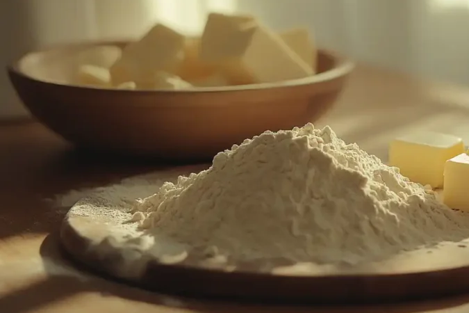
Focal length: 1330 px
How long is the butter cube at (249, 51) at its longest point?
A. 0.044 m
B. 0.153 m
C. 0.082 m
C.

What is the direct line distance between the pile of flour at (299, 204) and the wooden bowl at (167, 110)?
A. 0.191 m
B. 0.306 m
A.

